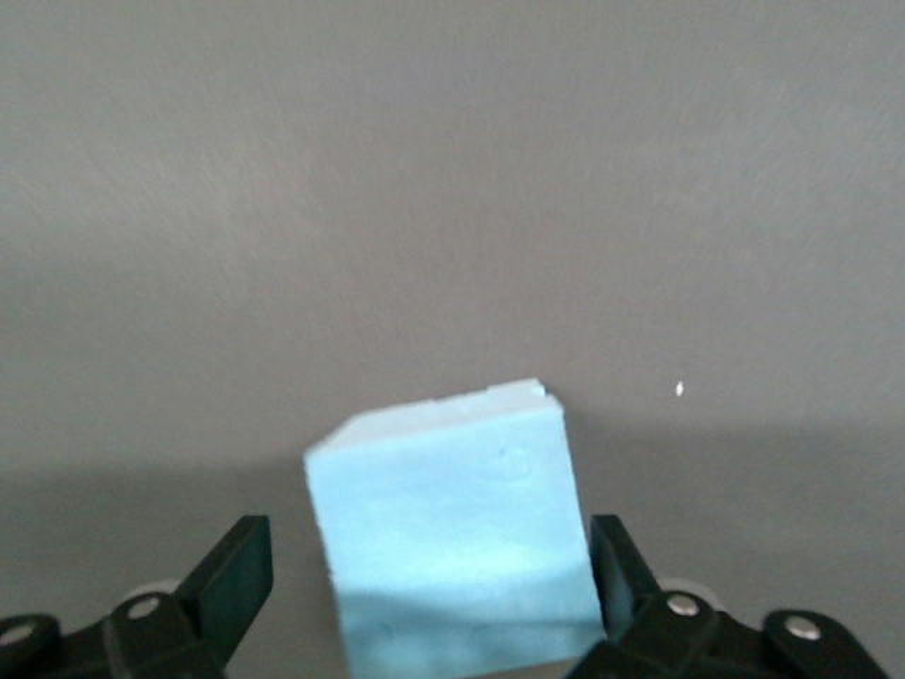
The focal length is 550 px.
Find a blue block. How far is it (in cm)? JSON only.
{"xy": [447, 512], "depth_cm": 12.7}
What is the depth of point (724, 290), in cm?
18.4
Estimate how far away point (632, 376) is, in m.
0.185
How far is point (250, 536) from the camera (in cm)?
14.0
